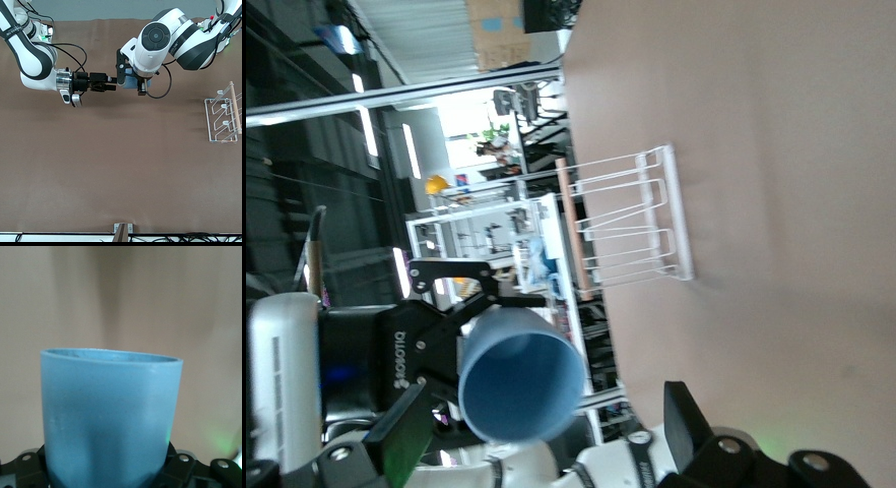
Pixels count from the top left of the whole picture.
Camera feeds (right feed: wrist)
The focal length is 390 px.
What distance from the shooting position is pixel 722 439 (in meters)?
0.107

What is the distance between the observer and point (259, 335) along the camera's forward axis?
8.86 inches

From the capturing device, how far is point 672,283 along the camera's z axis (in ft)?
2.455

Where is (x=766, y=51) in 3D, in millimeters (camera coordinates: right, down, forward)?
(191, -192, 385)

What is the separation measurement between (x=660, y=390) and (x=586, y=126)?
744 millimetres

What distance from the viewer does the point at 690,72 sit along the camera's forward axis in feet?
1.742

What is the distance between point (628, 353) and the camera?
1228 mm

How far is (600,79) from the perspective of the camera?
925 mm

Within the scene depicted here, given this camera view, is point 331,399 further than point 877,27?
No

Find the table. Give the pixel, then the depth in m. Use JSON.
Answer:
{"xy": [773, 153], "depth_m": 0.407}

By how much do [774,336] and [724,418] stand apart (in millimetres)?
251

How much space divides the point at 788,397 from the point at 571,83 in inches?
41.58

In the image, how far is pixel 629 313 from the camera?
1112 millimetres

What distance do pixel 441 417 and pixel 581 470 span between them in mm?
543

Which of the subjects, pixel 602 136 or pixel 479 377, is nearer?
pixel 479 377

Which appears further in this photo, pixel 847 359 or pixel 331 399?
pixel 847 359

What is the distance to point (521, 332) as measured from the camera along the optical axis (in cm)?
23.6

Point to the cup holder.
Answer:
(628,226)

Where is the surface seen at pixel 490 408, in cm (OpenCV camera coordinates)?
(-5.6, 11.1, 26.7)
